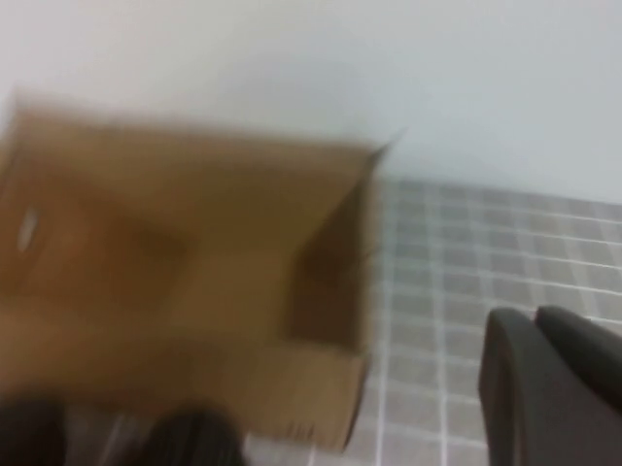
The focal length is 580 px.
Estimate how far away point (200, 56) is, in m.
0.592
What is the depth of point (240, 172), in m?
0.516
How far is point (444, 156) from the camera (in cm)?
65.8
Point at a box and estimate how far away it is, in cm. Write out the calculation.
Position in the image: (236, 315)
Edges: (165, 412), (199, 132)
Size in pixels = sqrt((199 - 165)^2 + (412 - 132)^2) = 282 px
Real size ≈ 22.9 cm
Depth = focal length * real size / size in pixels = 580 * 22.9 / 282 = 47.1 cm
